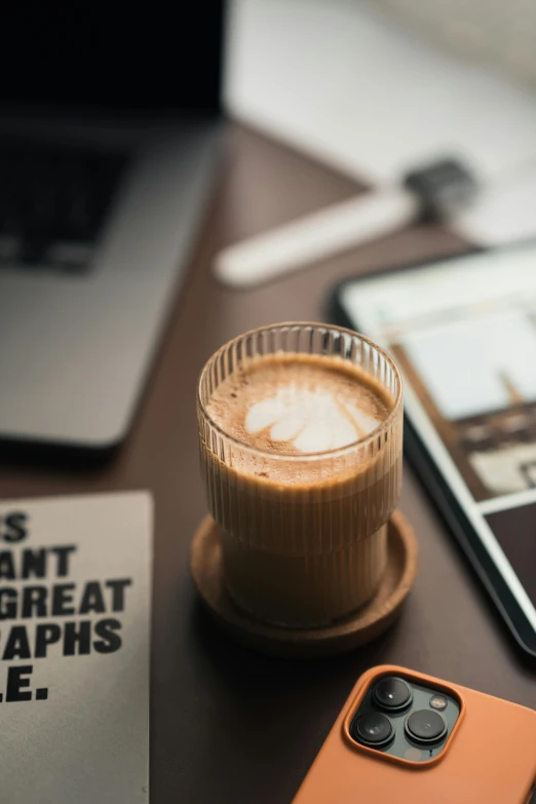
how far away is the surface at (395, 642) from the camera in this shot
A. 627 mm
B. 1342 mm

A

Ranking the surface at (421, 302) and the round wooden coaster at (305, 637) by distance from the camera, which comes out farther?
A. the round wooden coaster at (305, 637)
B. the surface at (421, 302)

B

Length of the straight line joining the glass of coffee at (302, 467) and the round wooden coaster at (305, 637)?
A. 39 mm
B. 77 mm

B

If you stretched a string from the surface at (530, 656) straight to the surface at (395, 642), how long would it be?
A. 55 mm
B. 39 mm
C. 77 mm

A

Find the distance between the glass of coffee and the camera.
A. 575 mm
B. 389 mm

A

How far does the camera sit from the surface at (530, 656)?
A. 243 mm
B. 613 mm
C. 153 mm
D. 386 mm

B

